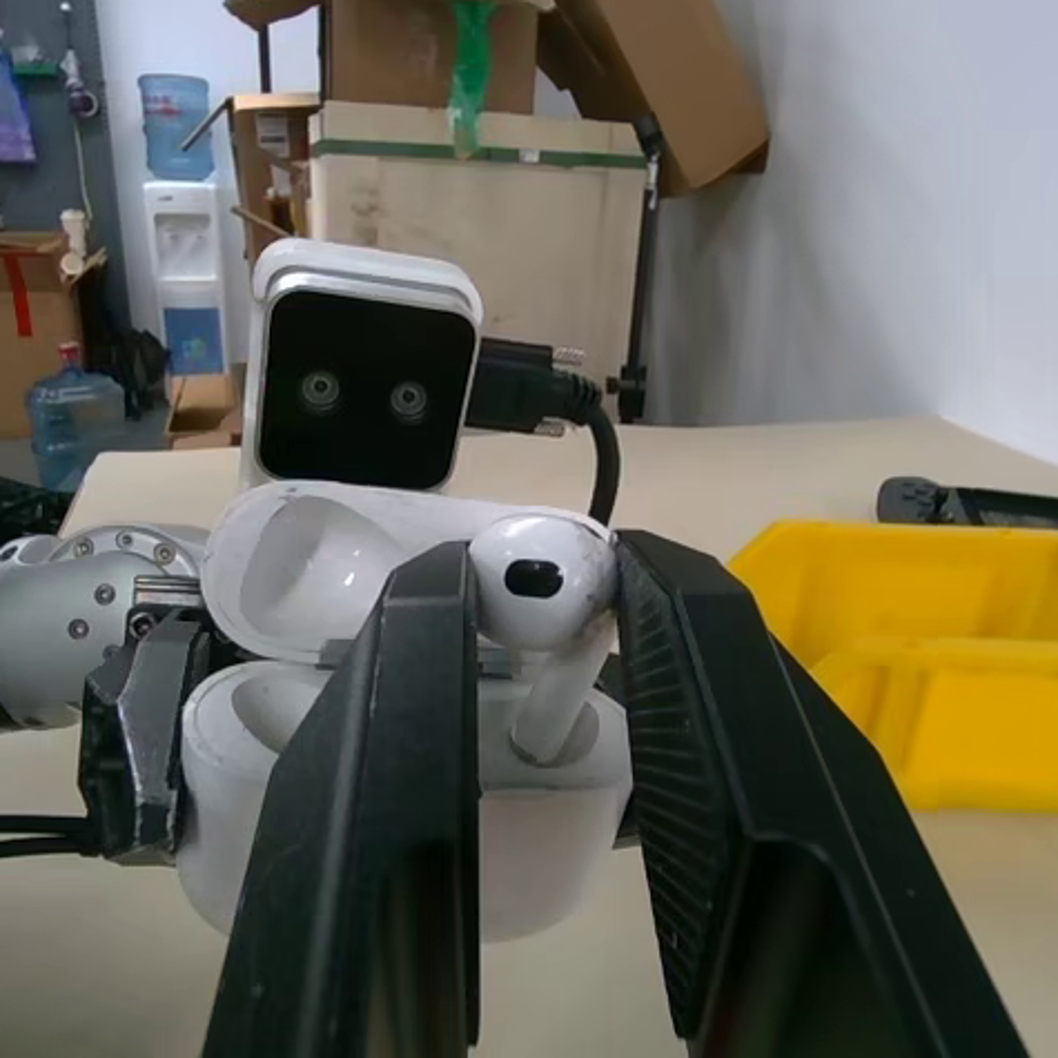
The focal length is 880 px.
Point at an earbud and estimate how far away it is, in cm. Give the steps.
Pixel: (546, 578)
Endpoints: (537, 515), (554, 648)
Size in pixels = sqrt((554 - 537)^2 + (648 - 515)^2) = 134 px
Actual size: about 1.5 cm
Distance from the camera = focal length * actual size / size in pixels = 880 * 1.5 / 134 = 9.9 cm
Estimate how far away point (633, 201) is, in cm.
106.4
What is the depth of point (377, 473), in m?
0.18
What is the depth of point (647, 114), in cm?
104.2
